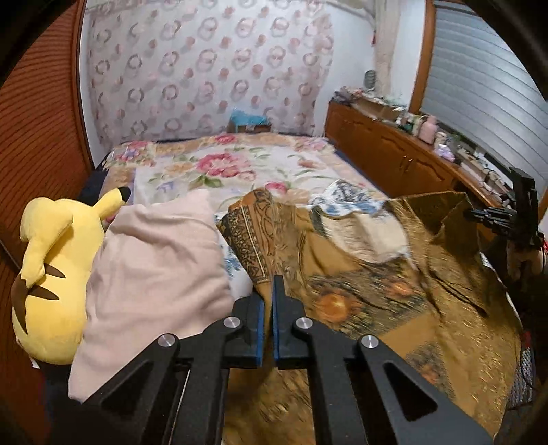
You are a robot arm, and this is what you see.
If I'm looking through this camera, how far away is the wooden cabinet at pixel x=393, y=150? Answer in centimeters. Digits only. 129.4
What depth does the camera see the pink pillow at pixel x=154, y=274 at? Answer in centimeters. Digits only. 16.1
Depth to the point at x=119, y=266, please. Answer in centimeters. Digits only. 16.0
